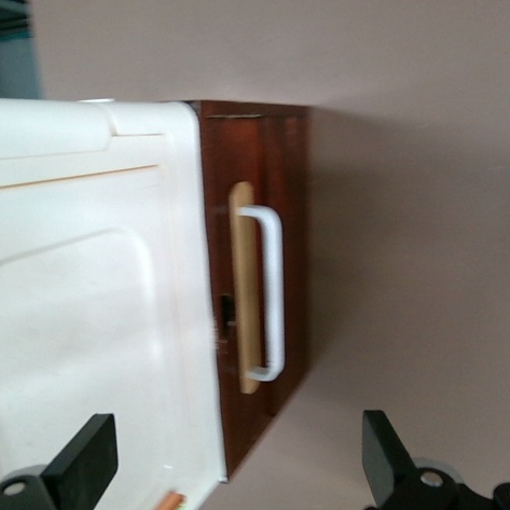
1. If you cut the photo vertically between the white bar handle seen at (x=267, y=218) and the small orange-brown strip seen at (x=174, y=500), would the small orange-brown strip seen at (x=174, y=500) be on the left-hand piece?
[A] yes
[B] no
[A] yes
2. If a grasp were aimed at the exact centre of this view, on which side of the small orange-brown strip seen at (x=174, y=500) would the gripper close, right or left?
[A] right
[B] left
[A] right
